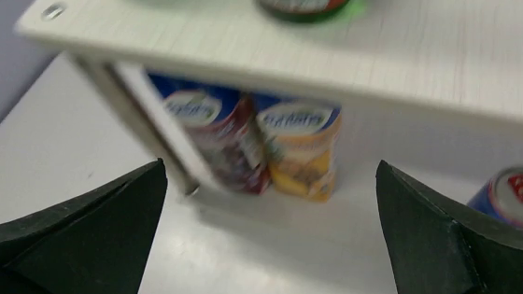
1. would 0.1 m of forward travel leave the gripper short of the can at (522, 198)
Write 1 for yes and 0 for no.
0
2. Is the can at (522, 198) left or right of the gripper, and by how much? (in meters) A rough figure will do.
0.20 m to the right.
